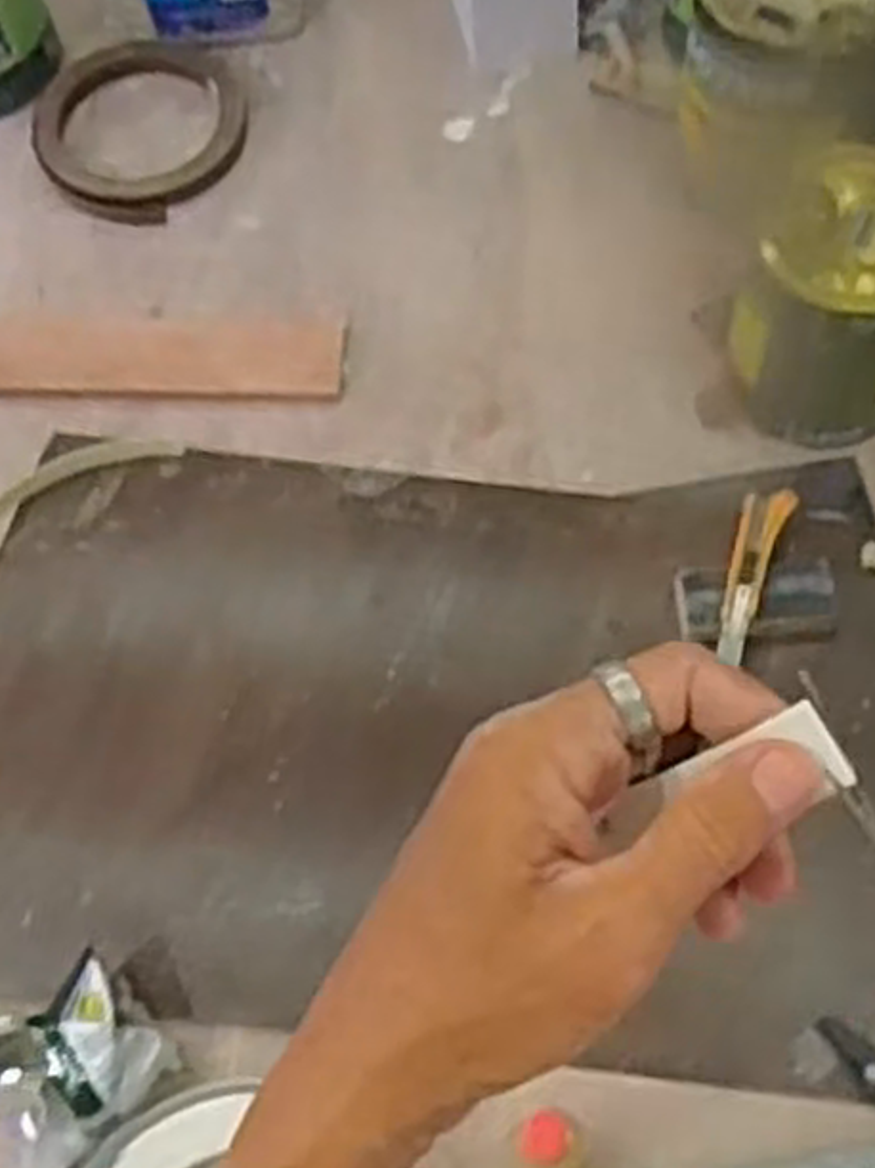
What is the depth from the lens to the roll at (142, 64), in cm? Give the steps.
Edges: (30, 132), (247, 132)
True span parallel to the image plane ≈ 20.5 cm
Apparent span = 247 - 30 = 217 px
Focal length ≈ 1460 px
Distance = focal length * true span / apparent span = 1460 * 20.5 / 217 = 137.9 cm
